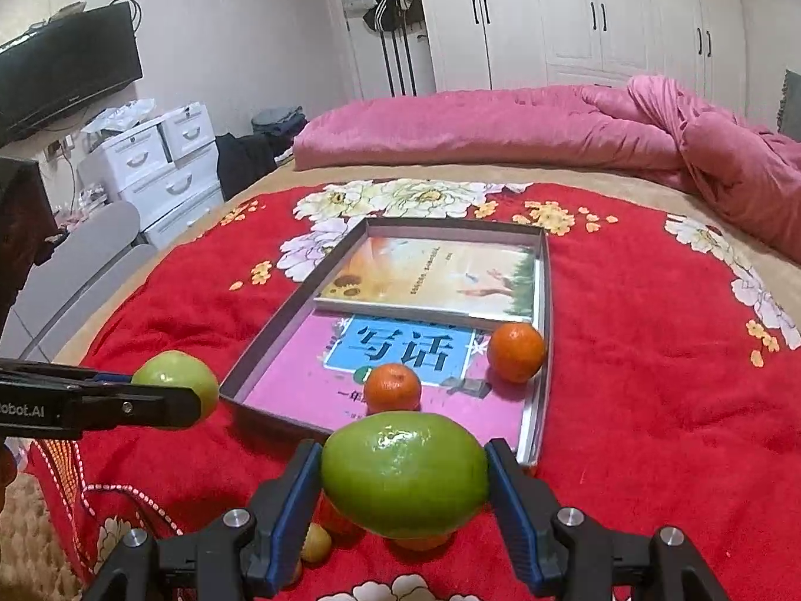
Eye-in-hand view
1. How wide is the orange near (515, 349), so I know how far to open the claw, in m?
0.042 metres
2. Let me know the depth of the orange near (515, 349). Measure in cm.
23.8 centimetres
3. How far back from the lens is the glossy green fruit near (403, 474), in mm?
98 millimetres
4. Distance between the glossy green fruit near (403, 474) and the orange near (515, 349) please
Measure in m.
0.164 metres
